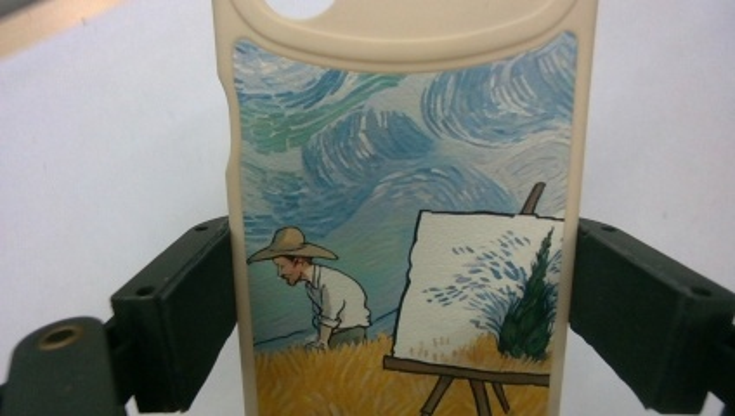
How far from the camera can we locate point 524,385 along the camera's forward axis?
0.085 m

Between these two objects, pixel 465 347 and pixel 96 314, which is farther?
pixel 96 314

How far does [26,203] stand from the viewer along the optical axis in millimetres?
200

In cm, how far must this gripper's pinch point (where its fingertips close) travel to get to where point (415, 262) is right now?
3.6

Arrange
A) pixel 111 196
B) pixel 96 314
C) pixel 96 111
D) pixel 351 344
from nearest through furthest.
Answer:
pixel 351 344 → pixel 96 314 → pixel 111 196 → pixel 96 111

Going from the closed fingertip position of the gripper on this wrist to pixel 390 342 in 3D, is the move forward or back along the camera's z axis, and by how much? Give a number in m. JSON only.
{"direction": "back", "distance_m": 0.033}

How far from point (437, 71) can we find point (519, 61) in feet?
0.051

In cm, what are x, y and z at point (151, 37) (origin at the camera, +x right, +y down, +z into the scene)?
(-15.4, -12.2, 26.6)

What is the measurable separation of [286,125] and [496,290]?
54 mm

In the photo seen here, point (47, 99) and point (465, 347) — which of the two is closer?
point (465, 347)

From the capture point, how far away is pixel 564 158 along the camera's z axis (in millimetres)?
75

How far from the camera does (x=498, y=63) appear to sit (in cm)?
7.0

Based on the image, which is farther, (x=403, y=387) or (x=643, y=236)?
(x=643, y=236)

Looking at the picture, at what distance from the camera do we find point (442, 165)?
74 mm

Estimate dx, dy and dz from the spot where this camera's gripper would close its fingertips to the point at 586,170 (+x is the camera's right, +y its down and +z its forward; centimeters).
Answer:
(10.1, -2.7, 7.6)

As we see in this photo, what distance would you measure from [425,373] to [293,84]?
6.6 centimetres

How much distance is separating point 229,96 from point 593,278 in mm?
82

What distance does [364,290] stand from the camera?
0.079 m

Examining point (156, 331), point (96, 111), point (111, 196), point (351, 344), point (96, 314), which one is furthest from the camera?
point (96, 111)

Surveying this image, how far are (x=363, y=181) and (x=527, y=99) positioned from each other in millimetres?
35

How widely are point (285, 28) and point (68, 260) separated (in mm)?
182

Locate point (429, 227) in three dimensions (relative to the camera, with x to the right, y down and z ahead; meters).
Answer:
(0.012, 0.004, 0.076)

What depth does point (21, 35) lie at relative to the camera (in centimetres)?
30.5

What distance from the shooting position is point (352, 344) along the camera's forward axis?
0.081 meters

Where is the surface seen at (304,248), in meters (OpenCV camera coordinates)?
(-0.013, 0.008, 0.077)

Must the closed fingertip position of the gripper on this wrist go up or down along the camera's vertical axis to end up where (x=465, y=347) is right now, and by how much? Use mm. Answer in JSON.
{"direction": "down", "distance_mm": 23}

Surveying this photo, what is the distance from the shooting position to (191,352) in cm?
6.7
